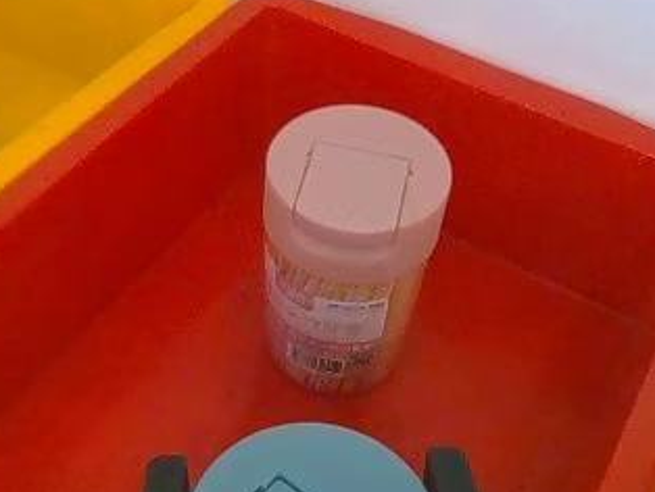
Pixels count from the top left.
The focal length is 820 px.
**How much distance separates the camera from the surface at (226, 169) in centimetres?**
31.1 centimetres

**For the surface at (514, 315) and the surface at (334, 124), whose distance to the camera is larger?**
the surface at (514, 315)

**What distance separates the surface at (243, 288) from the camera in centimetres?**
28.8 centimetres

